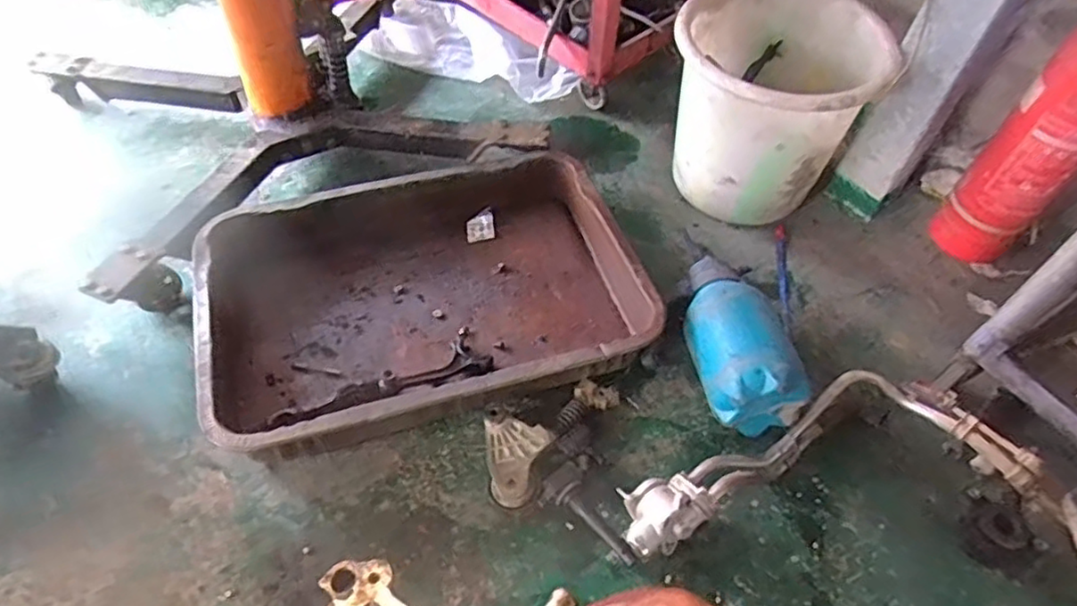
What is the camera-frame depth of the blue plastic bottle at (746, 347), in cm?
96.9
